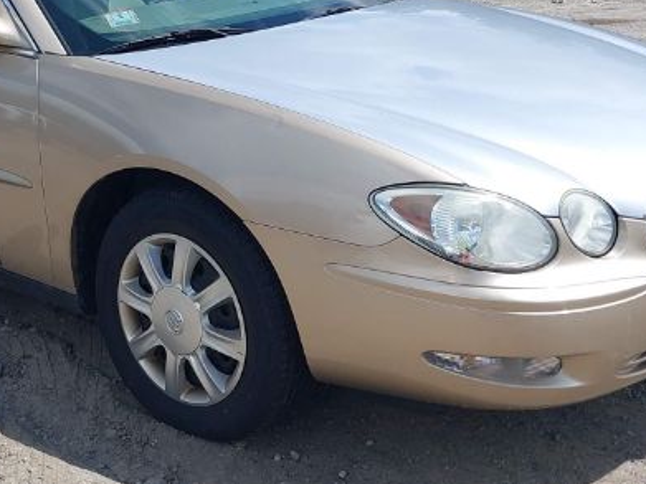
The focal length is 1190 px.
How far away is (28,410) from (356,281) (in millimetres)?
1330

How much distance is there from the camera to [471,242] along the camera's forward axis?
3.04 meters

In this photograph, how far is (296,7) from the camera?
428 centimetres

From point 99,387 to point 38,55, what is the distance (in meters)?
1.12

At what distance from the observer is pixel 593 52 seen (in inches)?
162

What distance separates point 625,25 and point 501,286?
8.52 meters

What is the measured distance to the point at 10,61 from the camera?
3.81 metres

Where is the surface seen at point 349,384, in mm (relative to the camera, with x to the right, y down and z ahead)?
(68, 383, 3319)

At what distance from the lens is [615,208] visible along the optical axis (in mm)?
3149

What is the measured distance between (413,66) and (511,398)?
42.7 inches

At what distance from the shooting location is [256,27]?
4026 mm

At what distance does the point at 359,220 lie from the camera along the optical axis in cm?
310

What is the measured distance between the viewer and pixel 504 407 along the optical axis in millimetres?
3189

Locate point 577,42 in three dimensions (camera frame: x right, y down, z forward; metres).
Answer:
(0.88, -0.70, 4.23)

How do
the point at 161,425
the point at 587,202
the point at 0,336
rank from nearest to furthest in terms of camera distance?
the point at 587,202, the point at 161,425, the point at 0,336

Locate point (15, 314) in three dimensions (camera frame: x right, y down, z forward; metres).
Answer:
(-1.19, 0.28, 4.56)

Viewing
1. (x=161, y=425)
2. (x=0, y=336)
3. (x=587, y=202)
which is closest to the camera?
(x=587, y=202)

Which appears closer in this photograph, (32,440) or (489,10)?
(32,440)

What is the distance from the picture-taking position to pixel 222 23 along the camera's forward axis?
4.02 m

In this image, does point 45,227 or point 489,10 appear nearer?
point 45,227

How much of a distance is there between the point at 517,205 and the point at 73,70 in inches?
58.4

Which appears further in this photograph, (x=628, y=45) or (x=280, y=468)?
(x=628, y=45)

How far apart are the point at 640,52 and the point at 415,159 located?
5.14 ft
